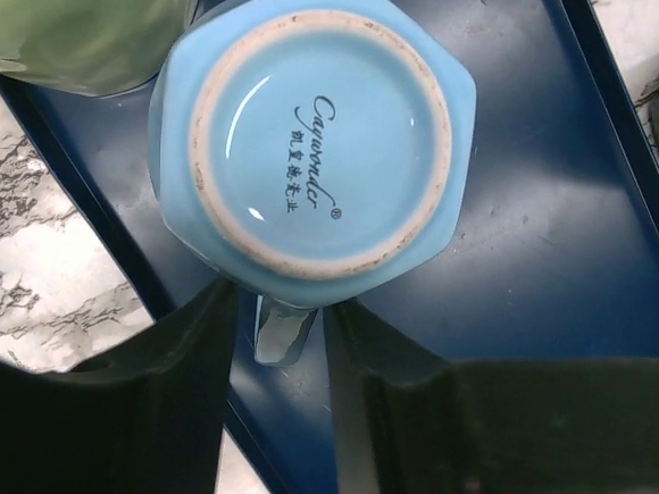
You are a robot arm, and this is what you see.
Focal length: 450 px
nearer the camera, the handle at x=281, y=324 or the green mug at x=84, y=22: green mug
